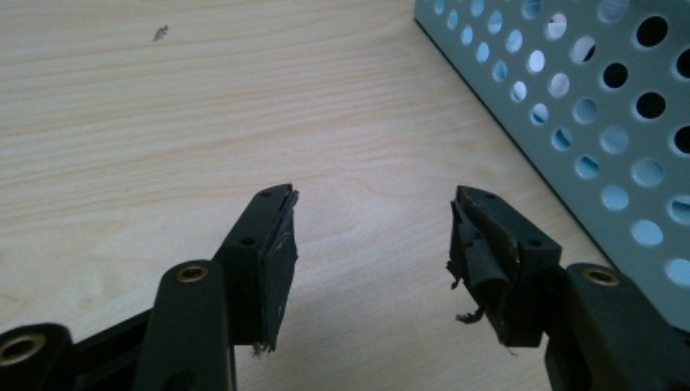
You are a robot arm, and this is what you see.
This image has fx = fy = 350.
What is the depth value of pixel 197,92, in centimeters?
Looks like 17.9 centimeters.
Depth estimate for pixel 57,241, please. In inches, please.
The camera is 5.1 inches from pixel 57,241.
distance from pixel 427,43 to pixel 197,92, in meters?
Best guess: 0.139 meters.
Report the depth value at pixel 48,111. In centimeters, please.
16.3 centimeters, roughly.
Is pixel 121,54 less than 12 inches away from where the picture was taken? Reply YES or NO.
YES
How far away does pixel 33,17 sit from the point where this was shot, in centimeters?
Close to 20.0 centimeters.
